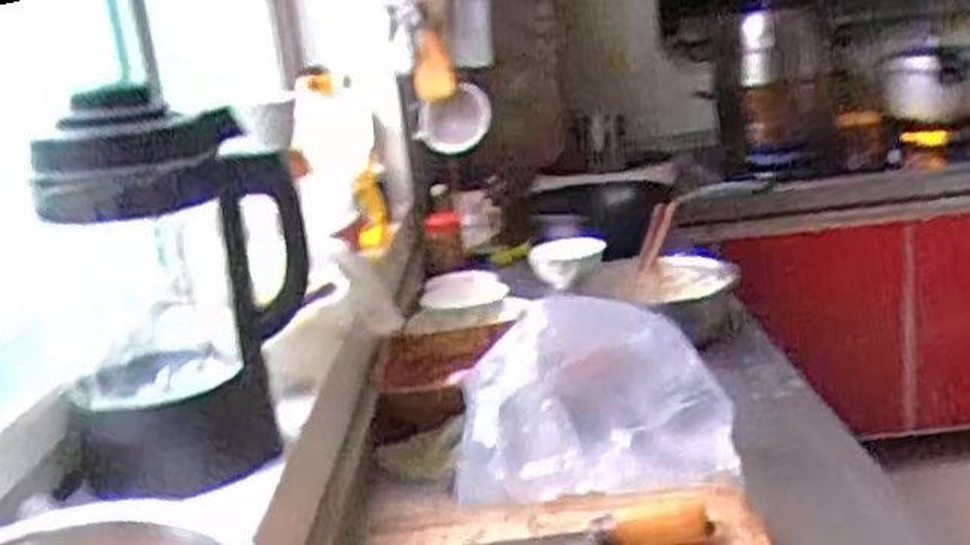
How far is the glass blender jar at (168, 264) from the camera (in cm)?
72.1
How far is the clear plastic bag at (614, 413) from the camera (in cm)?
85.0
